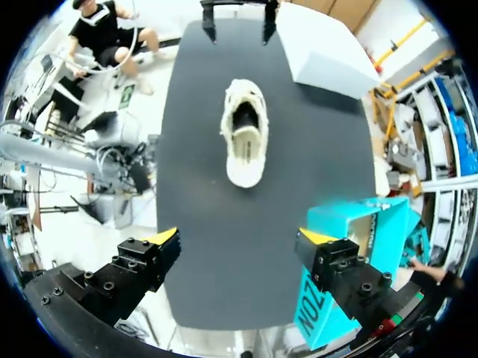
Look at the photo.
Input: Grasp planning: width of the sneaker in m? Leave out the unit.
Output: 0.093
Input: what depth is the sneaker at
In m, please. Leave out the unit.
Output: 0.316
